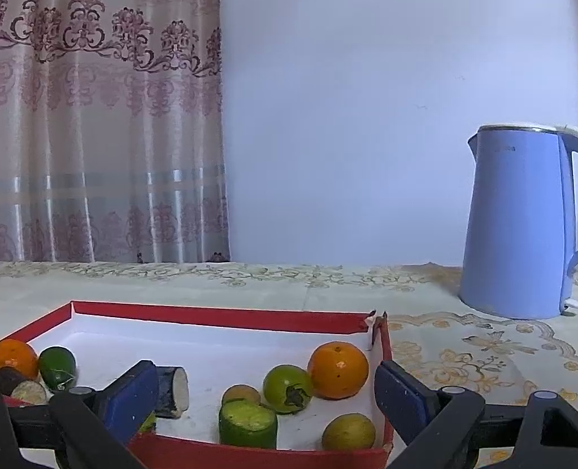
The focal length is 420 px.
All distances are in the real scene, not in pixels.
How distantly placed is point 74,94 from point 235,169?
1.986 ft

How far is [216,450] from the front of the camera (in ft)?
0.63

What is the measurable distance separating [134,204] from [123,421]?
3.915 ft

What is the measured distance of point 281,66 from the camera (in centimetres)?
127.1

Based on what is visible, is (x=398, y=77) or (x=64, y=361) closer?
(x=64, y=361)

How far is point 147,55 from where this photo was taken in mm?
1225

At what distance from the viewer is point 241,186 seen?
141.7 centimetres

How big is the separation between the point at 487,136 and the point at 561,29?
26.91 inches

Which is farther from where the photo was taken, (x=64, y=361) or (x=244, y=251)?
(x=244, y=251)

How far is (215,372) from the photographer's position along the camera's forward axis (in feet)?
1.10

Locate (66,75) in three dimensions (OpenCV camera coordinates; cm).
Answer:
(-58.8, -44.1, 96.8)

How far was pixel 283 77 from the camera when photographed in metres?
1.27

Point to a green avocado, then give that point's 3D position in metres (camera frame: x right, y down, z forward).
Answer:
(58,365), at (-0.178, 0.099, 0.282)

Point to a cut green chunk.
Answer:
[248, 423]

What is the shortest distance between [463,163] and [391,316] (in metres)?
0.72

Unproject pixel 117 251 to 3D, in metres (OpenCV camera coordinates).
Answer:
(-0.486, 0.043, 1.132)

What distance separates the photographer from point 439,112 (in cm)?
104.5

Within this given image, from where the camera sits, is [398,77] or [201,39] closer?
[398,77]

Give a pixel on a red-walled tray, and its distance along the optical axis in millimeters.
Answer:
(248,457), 190 millimeters

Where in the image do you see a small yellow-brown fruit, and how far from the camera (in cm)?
[348, 433], 21.5 cm

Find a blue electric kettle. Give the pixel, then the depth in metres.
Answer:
(531, 223), 0.436 metres

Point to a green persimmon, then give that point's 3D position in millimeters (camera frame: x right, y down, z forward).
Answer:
(286, 388), at (-1, 101, 267)

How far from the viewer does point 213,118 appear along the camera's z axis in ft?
4.63
